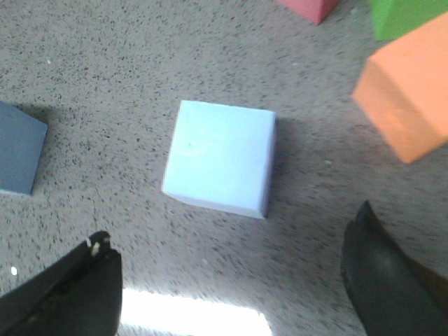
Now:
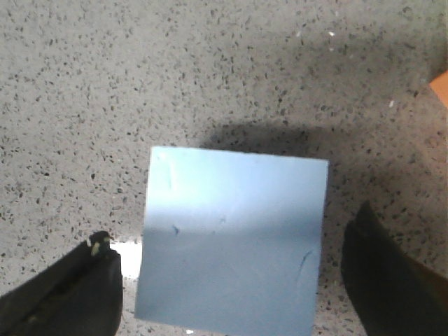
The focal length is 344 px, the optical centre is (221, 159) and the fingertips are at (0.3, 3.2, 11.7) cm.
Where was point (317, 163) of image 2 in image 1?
[268, 112]
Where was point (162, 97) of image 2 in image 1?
[188, 94]
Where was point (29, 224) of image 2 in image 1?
[91, 168]
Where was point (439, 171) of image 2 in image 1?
[358, 148]
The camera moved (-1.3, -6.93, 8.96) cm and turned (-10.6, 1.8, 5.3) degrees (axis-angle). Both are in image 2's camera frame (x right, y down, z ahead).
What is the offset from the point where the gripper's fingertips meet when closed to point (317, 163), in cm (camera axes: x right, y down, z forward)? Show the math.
Match in image 1: (268, 112)
Lens distortion: small
Corrected for the turn = (268, 112) rotated by (10.6, -1.8, -5.3) degrees = (251, 41)
Parallax in y = 41 − 163 = -122 px
Pixels from centre = 41 − 159 = -118 px
Depth = (focal length × move down − pixels from centre × move ahead) ÷ parallax = (344 × (-6.93) − (-118) × 8.96) ÷ (-122) = (-2383.92 − (-1057.28)) ÷ (-122) = -1326.64 ÷ (-122) = 10.9 cm
Right of the camera = (x − centre x) × depth ÷ focal length = (317 − 221) × 10.9 ÷ 344 = 3.0 cm
Down from the camera = (y − centre y) × depth ÷ focal length = (163 − 159) × 10.9 ÷ 344 = 0.1 cm
Offset = (right, down, depth) − fingertips = (3.0, 0.1, 10.9) − (0.3, 3.2, 11.7) = (2.7, -3.1, -0.8) cm
Between the fingers? no
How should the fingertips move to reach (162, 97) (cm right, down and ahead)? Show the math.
Match in image 1: (188, 94)
Lens distortion: small
Corrected for the turn = (188, 94) rotated by (10.6, -1.8, -5.3) degrees = (166, 29)
Parallax in y = 29 − 97 = -68 px
Pixels from centre = 29 − 159 = -130 px
Depth = (focal length × move down − pixels from centre × move ahead) ÷ parallax = (344 × (-6.93) − (-130) × 8.96) ÷ (-68) = (-2383.92 − (-1164.8)) ÷ (-68) = -1219.12 ÷ (-68) = 17.9 cm
Right of the camera = (x − centre x) × depth ÷ focal length = (162 − 221) × 17.9 ÷ 344 = -3.1 cm
Down from the camera = (y − centre y) × depth ÷ focal length = (97 − 159) × 17.9 ÷ 344 = -3.2 cm
Offset = (right, down, depth) − fingertips = (-3.1, -3.2, 17.9) − (0.3, 3.2, 11.7) = (-3.4, -6.4, 6.2) cm
Between the fingers? no
